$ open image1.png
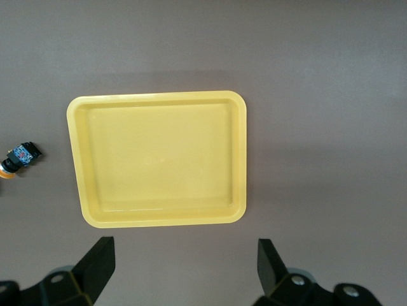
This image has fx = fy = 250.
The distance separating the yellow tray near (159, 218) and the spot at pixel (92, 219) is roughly 14.0 cm.
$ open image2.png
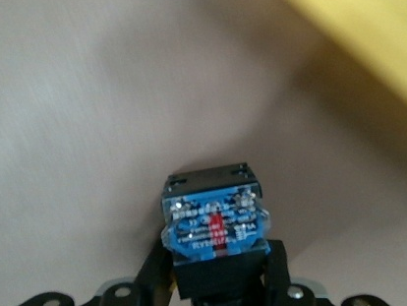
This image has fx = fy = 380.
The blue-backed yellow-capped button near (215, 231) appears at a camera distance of 13.5 cm.
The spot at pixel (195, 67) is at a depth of 15.0 cm.
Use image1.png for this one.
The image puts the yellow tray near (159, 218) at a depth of 51.4 cm.
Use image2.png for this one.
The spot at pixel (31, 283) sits 17.2 cm from the camera.
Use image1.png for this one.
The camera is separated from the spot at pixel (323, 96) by 48.4 cm.
